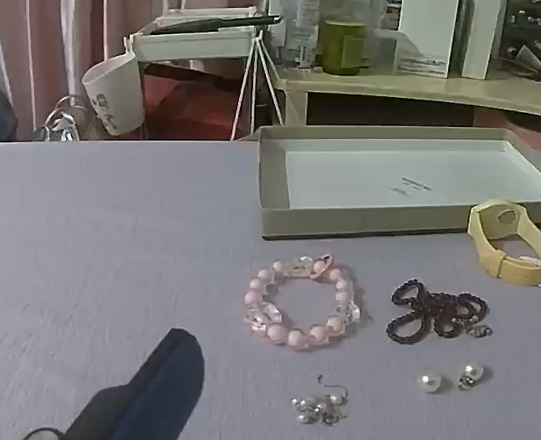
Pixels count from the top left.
nearer to lens (the point at 408,121 / the point at 109,167): The point at 109,167.
far object the point at 52,137 vs the point at 436,256: The point at 52,137.
less depth (the point at 472,83 vs the point at 385,297): The point at 385,297.
the point at 516,154 depth value: 54 cm.
the point at 52,137 → the point at 436,256 length: 81 cm.
